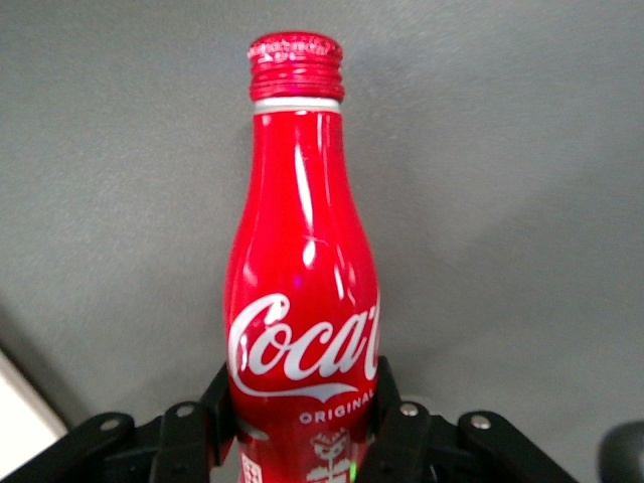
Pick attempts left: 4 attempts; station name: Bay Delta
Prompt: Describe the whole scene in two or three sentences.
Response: A shiny red Coca-Cola bottle with a red cap stands upright between the black fingers of a gripper. Behind it is a plain grey surface. A bright white patch shows in the lower left corner, and part of a dark rounded object shows at the lower right edge.

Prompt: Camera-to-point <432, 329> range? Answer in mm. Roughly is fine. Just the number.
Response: 181

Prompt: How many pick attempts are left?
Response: 4 attempts

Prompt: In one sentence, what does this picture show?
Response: It shows a red Coca-Cola bottle between the black fingers of a gripper, in front of a plain grey background.

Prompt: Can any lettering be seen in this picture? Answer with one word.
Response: Yes

